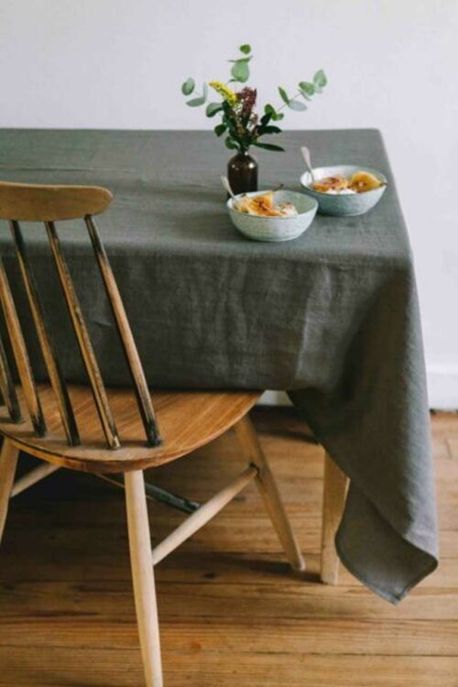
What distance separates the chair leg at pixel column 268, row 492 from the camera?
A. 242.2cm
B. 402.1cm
A. 242.2cm
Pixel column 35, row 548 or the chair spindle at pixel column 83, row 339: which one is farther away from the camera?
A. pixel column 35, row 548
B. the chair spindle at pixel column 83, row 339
A. pixel column 35, row 548
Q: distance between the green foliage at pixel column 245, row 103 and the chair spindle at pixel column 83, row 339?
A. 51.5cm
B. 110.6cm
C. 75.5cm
A. 51.5cm
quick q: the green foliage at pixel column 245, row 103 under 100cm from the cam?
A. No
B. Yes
A. No
